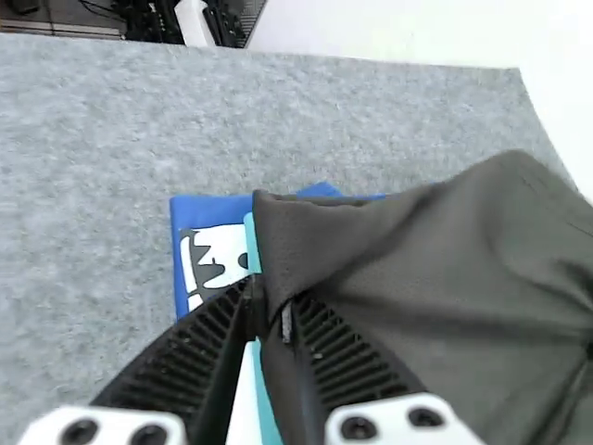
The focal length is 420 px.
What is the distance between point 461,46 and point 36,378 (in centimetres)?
55.3

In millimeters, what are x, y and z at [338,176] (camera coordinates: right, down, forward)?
(43, -34, 345)

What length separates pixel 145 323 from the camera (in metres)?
0.247

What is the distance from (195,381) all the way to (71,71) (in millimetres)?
301

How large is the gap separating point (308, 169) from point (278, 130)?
4.2cm

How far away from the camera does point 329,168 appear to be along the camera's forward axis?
0.346 m

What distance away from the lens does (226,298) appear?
4.58 inches

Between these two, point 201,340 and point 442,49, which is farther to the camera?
point 442,49

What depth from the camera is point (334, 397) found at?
3.19 inches

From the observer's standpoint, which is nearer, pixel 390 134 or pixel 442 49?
pixel 390 134

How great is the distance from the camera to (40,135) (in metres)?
0.281

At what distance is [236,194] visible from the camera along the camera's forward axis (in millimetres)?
306

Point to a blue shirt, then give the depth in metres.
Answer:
(199,218), 0.269 metres

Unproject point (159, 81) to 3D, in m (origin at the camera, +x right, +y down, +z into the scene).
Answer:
(-0.100, -0.107, 0.333)

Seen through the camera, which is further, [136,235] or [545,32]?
[545,32]

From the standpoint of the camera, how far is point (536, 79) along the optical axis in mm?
478

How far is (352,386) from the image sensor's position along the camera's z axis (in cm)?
8.3

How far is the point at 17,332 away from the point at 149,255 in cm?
8.0
